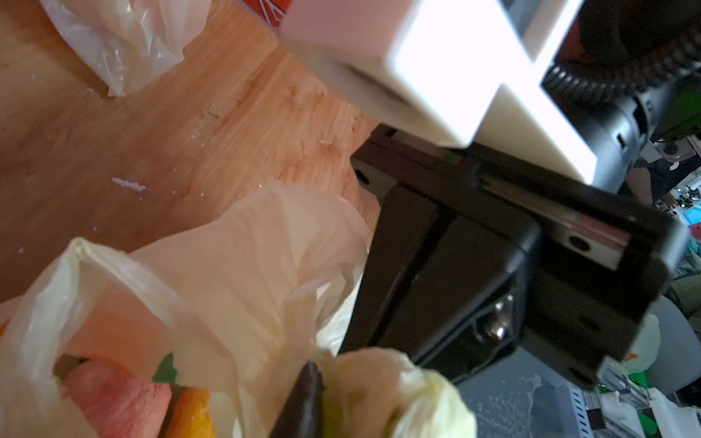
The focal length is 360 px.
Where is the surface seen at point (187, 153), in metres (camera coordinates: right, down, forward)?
(-0.178, -0.069, 0.387)

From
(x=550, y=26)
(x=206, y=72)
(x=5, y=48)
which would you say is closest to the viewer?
(x=550, y=26)

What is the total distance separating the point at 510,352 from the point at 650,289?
0.155 ft

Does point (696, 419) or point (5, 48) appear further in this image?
point (696, 419)

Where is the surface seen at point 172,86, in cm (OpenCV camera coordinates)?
(-21.0, -14.7, 41.0)

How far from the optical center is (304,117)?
21.21 inches

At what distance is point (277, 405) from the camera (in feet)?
0.43

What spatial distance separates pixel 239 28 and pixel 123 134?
0.912 feet

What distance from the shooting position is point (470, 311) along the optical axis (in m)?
0.10

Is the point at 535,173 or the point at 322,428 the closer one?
the point at 322,428

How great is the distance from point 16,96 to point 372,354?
15.38 inches

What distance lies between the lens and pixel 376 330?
0.354 ft

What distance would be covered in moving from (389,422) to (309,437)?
1.6cm

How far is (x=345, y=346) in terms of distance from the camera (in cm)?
11.0

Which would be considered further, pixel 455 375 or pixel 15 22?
pixel 15 22

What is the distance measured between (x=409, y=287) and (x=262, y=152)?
15.12 inches

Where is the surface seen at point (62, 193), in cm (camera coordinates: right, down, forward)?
(-24.0, -2.1, 30.0)

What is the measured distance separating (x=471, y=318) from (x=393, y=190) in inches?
1.73

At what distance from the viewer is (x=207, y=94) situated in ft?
1.44

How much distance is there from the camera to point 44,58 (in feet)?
1.09

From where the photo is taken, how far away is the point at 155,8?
0.32m

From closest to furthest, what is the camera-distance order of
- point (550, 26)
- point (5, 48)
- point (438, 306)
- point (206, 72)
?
point (550, 26)
point (438, 306)
point (5, 48)
point (206, 72)

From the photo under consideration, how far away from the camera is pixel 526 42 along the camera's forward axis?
2.69 inches
